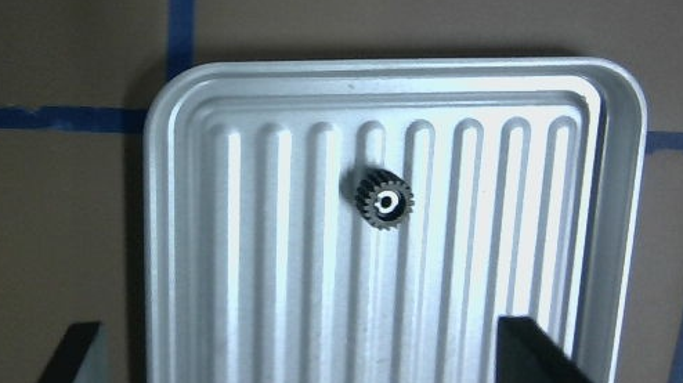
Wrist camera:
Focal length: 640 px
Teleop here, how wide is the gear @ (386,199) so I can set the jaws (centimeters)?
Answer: Best guess: 2.3 centimeters.
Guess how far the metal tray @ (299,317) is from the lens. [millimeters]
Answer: It's about 276 millimeters away.
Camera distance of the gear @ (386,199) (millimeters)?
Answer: Looks like 265 millimeters.
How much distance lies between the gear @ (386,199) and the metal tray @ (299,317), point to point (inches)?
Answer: Approximately 2.5 inches.
